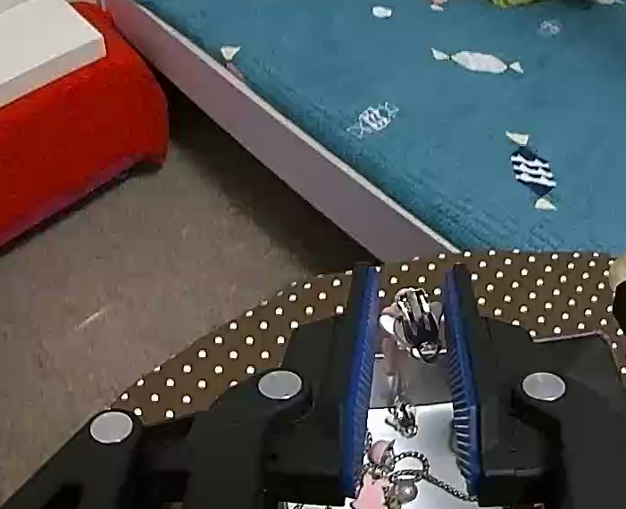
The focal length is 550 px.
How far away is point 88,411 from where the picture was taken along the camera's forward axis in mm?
949

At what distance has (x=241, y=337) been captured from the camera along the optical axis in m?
0.291

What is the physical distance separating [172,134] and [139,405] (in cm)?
121.2

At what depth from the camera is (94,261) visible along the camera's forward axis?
1144 mm

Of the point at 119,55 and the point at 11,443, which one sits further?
the point at 119,55

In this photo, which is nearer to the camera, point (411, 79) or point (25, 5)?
point (411, 79)

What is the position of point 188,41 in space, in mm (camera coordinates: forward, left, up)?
(979, 250, 394)

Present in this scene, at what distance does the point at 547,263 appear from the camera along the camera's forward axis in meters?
0.324

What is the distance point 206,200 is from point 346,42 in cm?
51.5

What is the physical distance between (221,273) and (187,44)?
46.9 cm

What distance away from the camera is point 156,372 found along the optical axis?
27.5 cm

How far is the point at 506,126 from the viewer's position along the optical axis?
0.833m

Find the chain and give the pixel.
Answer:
(383, 497)

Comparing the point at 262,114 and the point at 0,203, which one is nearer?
the point at 262,114

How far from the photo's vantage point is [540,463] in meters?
0.069

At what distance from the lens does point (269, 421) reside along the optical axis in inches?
3.08

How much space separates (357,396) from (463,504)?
0.191 metres

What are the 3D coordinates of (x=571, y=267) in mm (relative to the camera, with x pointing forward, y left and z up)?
(322, -163, -13)

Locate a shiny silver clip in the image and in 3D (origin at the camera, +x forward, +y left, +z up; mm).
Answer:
[416, 325], at (133, -25, -18)
